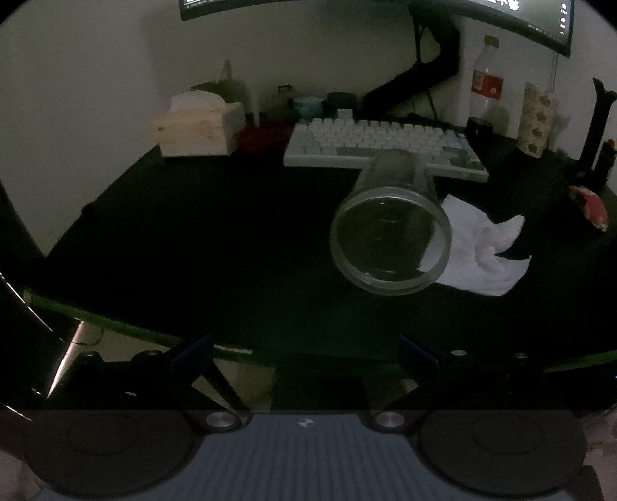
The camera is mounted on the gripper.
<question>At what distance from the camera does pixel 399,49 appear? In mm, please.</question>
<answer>Somewhere near 481 mm.</answer>
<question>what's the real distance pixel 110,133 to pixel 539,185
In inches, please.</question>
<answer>Roughly 43 in in a straight line.</answer>
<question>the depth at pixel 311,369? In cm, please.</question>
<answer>Roughly 22 cm.</answer>
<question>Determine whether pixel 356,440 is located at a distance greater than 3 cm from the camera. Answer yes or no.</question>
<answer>yes</answer>
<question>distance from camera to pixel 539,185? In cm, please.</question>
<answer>Estimated at 39 cm.</answer>
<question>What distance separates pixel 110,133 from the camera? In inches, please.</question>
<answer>Estimated at 26 in.</answer>
